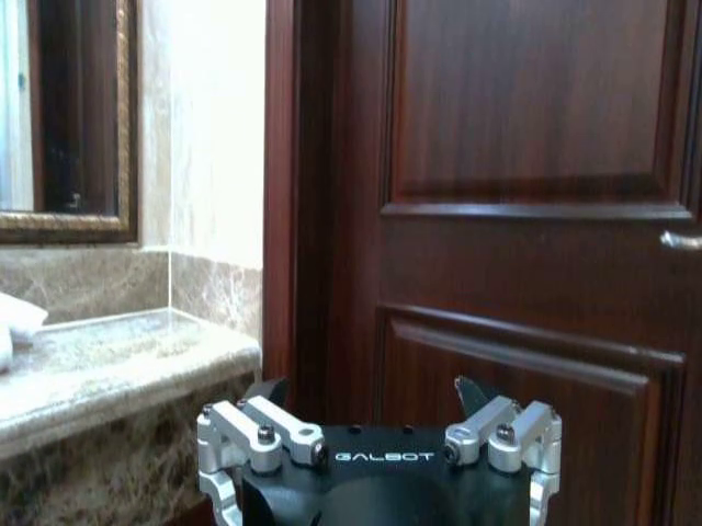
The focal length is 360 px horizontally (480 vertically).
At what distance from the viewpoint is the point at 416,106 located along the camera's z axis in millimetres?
647

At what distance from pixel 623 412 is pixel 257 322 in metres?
0.624

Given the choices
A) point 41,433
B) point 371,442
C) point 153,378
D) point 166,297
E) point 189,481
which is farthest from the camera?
point 166,297

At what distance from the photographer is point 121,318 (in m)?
0.828

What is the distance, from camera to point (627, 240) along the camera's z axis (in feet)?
1.561

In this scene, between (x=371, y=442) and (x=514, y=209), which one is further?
(x=514, y=209)

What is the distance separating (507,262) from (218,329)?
0.598 metres

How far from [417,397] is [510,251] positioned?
26.0 cm

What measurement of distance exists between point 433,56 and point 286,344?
481 millimetres

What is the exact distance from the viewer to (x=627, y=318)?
47.8 cm

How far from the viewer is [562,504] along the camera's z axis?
1.738 ft

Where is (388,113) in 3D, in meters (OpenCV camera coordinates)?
(0.063, -0.219, 0.679)

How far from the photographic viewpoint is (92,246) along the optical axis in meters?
0.795

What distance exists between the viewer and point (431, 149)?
63.3 centimetres

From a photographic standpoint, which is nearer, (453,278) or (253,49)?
(453,278)

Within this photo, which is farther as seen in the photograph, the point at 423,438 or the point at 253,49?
the point at 253,49

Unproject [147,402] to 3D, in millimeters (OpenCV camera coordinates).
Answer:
(-323, 159, 549)

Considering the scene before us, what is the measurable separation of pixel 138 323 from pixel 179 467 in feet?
0.957

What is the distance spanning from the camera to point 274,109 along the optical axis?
2.233 ft

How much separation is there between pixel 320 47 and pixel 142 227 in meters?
0.555

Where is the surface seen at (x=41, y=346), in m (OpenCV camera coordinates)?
(-0.564, 0.108, 0.633)

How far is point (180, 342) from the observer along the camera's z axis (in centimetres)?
70.5

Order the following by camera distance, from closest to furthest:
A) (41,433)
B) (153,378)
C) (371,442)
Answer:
(371,442) < (41,433) < (153,378)
